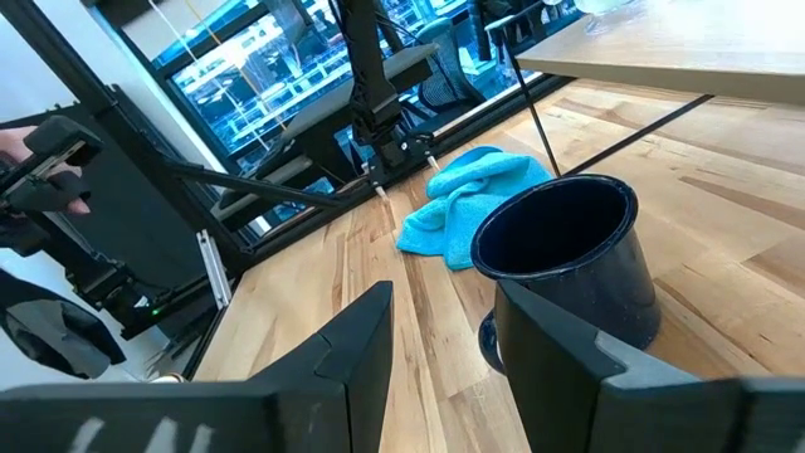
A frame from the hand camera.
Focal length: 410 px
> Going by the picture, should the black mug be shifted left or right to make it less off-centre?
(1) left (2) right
1
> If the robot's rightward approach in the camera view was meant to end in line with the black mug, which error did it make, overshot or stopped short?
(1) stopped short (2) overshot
1
